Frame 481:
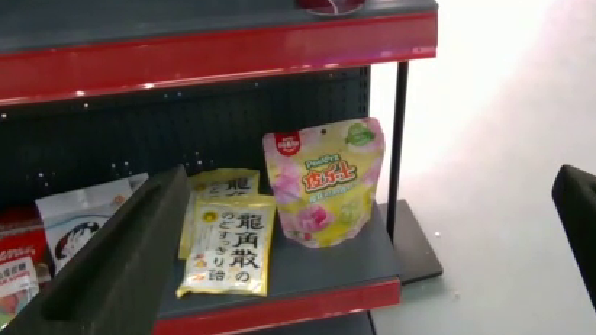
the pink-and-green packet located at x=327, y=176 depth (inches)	28
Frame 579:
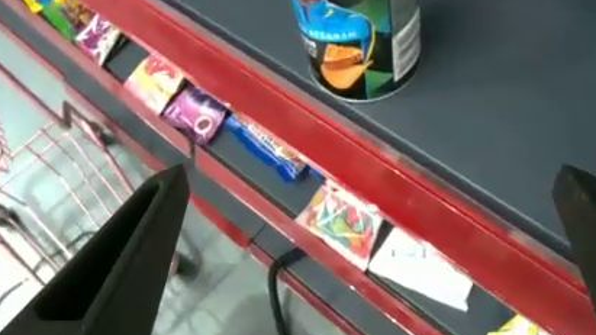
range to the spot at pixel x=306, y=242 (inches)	29
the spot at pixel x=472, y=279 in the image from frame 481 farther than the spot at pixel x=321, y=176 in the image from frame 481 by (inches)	30
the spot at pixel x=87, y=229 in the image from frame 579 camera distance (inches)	56
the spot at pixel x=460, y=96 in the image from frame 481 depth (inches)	86
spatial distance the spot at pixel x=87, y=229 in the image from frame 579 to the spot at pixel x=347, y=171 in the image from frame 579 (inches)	52
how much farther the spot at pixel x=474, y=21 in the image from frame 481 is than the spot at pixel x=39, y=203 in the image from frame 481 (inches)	73
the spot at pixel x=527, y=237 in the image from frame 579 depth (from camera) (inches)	9
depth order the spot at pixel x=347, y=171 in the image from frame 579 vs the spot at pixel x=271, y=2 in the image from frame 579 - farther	spot at pixel x=271, y=2 in the image from frame 579
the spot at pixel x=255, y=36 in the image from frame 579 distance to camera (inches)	13
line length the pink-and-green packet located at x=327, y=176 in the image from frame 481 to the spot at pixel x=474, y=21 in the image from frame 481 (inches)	91
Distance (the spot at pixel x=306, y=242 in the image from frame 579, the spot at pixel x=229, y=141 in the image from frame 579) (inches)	9
